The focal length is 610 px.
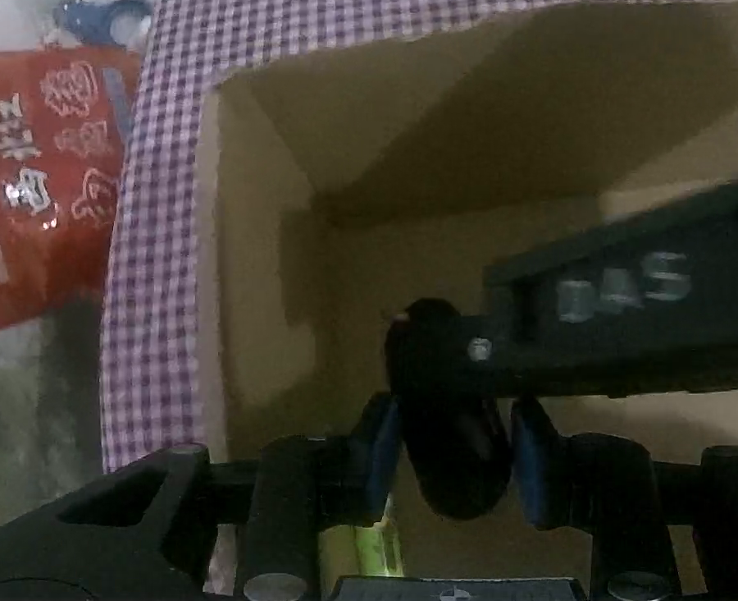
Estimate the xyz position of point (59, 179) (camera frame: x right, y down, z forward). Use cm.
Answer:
(-31.8, -11.6, 55.6)

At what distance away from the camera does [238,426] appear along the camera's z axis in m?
0.126

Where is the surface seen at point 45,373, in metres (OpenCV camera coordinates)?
(-0.465, 0.108, 0.784)

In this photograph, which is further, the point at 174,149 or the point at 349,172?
the point at 174,149

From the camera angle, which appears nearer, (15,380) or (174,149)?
(174,149)

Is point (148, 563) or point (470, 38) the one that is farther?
point (470, 38)

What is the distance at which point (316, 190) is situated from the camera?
209 mm

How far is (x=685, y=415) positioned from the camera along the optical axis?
0.200 meters

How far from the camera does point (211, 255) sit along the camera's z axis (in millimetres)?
128

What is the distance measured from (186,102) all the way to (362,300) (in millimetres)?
136

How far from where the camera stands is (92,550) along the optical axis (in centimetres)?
6.8

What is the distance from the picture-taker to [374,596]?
6.3 centimetres

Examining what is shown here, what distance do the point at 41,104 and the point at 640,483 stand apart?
0.697m

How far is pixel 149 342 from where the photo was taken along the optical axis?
0.248 metres

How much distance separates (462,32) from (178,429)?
183 millimetres

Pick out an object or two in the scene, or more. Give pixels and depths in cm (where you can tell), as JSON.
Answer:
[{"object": "red gift bag", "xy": [14, 185], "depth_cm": 52.6}, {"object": "open cardboard box", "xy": [260, 153], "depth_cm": 16.0}, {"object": "green tube", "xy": [375, 551]}]

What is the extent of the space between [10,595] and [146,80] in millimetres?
280

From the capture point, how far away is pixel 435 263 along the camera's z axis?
0.230 m
